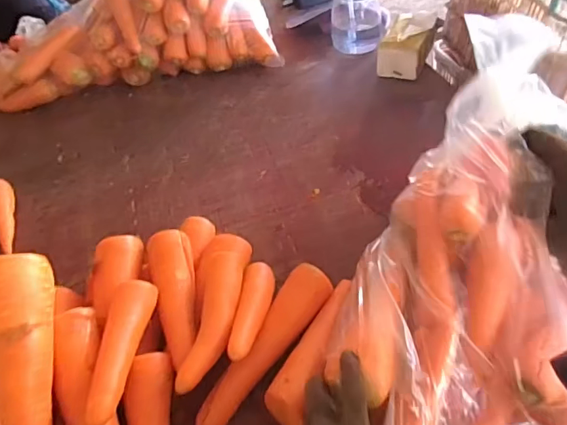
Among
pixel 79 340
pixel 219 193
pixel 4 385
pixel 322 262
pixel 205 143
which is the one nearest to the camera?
pixel 4 385

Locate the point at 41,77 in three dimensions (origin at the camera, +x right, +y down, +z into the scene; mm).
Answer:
(-472, -272, 990)

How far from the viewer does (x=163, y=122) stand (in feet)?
2.999

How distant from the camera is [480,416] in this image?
16.46 inches

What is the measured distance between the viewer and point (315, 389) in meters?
0.429

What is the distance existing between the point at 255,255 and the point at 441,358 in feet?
0.980

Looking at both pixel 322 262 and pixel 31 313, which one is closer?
pixel 31 313

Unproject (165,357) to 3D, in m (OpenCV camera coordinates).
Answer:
(-0.118, 0.151, 0.506)

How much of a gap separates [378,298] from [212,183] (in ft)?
1.326

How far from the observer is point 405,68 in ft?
2.871

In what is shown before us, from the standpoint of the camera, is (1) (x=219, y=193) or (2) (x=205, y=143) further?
(2) (x=205, y=143)

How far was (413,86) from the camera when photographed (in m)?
0.861

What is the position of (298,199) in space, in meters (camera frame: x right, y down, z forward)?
(0.028, -0.022, 0.715)

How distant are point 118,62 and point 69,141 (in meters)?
0.181

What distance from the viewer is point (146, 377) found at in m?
0.493

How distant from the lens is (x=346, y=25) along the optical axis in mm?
1008

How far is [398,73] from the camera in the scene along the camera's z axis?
88.7 cm

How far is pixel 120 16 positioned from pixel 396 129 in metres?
0.591

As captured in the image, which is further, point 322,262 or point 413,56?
point 413,56

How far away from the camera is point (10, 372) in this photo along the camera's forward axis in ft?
1.429

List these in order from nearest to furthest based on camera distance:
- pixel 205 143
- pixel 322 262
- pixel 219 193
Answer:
pixel 322 262 < pixel 219 193 < pixel 205 143

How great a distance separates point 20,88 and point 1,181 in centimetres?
28.6

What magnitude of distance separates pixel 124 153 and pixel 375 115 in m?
0.453
